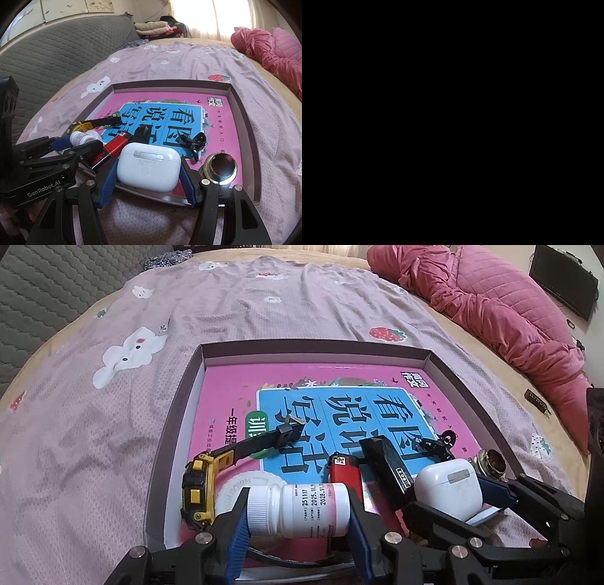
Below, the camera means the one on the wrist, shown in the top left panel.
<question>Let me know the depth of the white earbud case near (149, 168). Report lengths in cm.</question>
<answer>9.4 centimeters</answer>
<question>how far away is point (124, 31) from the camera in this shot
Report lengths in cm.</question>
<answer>106.8 centimeters</answer>
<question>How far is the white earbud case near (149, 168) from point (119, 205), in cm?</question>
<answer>7.7 centimeters</answer>
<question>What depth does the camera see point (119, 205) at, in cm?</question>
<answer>11.9 centimeters</answer>
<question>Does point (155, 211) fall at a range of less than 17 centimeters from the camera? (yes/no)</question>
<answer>yes</answer>
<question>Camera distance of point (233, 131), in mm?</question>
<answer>143 millimeters</answer>
